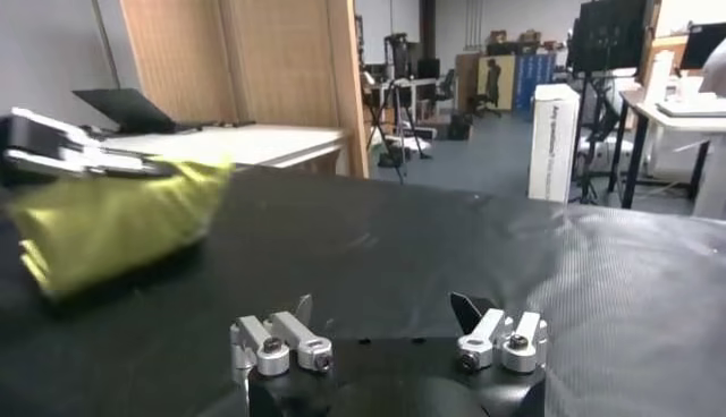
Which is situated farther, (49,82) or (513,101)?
(513,101)

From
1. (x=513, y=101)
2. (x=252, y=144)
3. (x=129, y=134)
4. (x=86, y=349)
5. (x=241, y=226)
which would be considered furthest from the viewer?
(x=513, y=101)

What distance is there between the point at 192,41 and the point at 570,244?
2.250 meters

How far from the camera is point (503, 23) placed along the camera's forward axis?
19.302 ft

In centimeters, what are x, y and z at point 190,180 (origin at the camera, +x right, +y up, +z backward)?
(-18.5, 3.7, -39.3)

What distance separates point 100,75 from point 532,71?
575.7 centimetres

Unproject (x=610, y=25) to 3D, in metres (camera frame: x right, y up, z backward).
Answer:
(1.191, 0.920, -1.790)

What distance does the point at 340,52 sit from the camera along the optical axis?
1.413m

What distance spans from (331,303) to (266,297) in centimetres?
7.0

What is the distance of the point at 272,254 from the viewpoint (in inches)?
18.28

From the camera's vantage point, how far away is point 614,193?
2.753m

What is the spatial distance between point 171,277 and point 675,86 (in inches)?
72.99

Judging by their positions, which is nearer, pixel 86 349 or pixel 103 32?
pixel 86 349

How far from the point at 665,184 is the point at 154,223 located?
361.6cm

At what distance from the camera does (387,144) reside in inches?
157.03

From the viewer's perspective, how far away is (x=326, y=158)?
1464mm

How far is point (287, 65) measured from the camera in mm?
1717

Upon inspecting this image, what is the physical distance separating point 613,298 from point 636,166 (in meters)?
1.934

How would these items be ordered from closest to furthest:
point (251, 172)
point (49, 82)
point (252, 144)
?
point (251, 172), point (252, 144), point (49, 82)

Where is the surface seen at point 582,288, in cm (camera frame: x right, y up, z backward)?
(20.9, -7.0, -35.7)

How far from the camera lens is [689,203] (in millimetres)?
2535

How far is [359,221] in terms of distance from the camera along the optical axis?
0.543 meters
